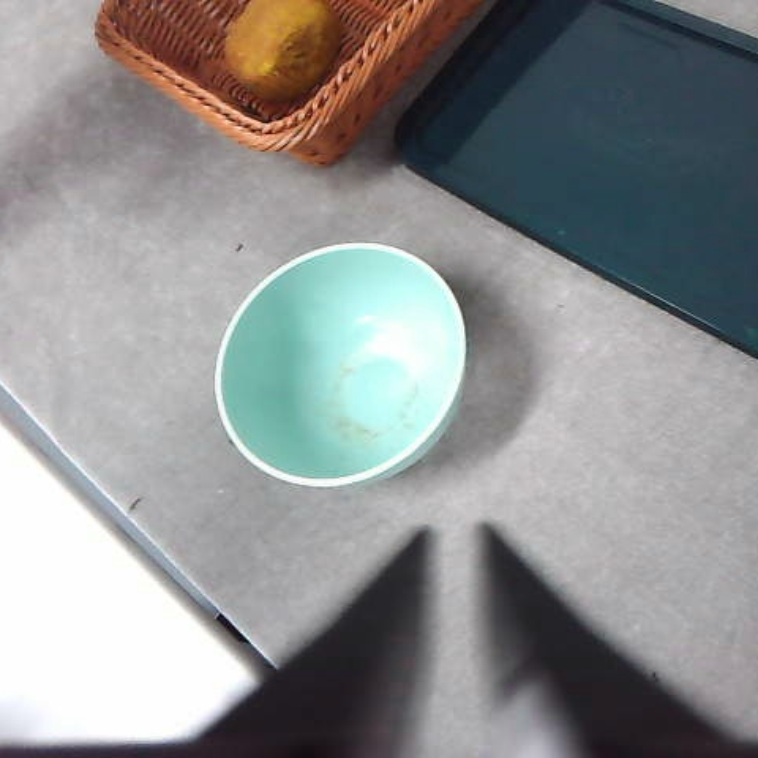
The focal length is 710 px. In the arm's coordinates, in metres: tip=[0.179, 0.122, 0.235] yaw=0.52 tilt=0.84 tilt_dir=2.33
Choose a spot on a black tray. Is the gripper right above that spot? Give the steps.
Black tray: at (678, 166)
Spot straight below the gripper: (572, 646)
Offset right in the image ~ 0.073 m
Offset up in the image ~ 0.240 m
Image right, in the arm's axes = (cos(yaw), sin(yaw)) = (cos(0.52), sin(0.52)) = (0.868, 0.497)
Image up, in the arm's axes = (-sin(yaw), cos(yaw)) = (-0.497, 0.868)
Move = offset right * image right + offset up * image up = 0.073 * (0.868, 0.497) + 0.240 * (-0.497, 0.868) = (-0.056, 0.245) m
Goal = tip + move = (0.179, 0.122) + (-0.056, 0.245) = (0.123, 0.367) m
Distance to move = sqrt((-0.056)**2 + 0.245**2) = 0.251 m
Lined up (within 0.02 m)? 0.251 >= 0.02, so no
